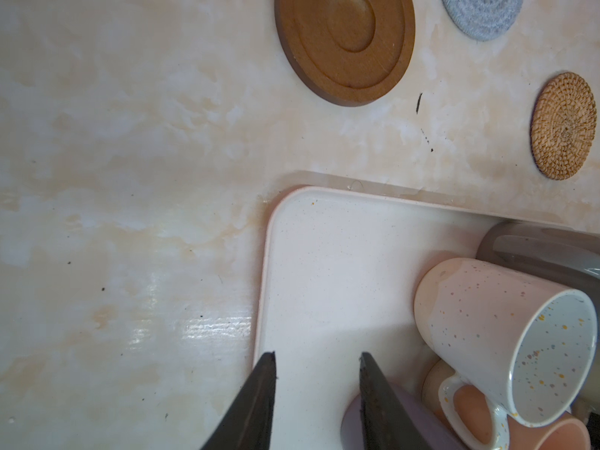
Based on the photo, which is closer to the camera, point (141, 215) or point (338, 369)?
point (141, 215)

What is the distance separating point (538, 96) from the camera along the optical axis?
0.820 feet

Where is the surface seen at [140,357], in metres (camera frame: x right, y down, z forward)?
(-0.106, 0.083, 0.178)

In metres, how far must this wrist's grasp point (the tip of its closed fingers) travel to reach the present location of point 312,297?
0.11

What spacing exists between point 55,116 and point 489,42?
0.34m

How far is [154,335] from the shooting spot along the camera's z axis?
0.18m

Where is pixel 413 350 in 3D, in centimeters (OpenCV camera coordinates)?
(11.2, 11.5, 24.2)

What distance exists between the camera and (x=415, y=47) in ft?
0.67

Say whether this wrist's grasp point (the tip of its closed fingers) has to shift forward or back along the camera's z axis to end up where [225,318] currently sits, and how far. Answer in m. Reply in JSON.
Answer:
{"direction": "forward", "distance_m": 0.095}

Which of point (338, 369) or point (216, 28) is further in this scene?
point (338, 369)

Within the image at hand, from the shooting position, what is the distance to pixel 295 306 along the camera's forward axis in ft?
0.66

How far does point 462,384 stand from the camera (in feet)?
0.67

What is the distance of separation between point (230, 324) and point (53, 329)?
0.334ft

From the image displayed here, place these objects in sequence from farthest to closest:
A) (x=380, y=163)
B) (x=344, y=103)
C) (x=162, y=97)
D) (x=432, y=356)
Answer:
(x=432, y=356)
(x=380, y=163)
(x=344, y=103)
(x=162, y=97)

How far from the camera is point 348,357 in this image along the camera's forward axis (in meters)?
0.22

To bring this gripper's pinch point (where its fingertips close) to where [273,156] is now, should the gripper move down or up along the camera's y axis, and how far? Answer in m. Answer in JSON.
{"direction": "up", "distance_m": 0.096}

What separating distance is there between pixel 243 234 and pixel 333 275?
0.08m

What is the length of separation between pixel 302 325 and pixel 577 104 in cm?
37.6

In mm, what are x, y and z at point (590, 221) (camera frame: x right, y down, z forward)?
(384, -4, 305)

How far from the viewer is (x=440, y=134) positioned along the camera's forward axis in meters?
0.22

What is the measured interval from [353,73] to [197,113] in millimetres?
114

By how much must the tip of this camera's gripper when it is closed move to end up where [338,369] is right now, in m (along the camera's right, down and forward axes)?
(0.029, 0.069, 0.125)

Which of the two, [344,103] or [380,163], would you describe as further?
[380,163]

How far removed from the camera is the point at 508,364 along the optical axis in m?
0.14

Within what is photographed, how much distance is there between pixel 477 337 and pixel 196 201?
20.8 cm

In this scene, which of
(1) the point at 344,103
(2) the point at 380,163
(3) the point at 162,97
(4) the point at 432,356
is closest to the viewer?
(3) the point at 162,97

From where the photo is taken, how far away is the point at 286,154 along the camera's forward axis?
7.33 inches
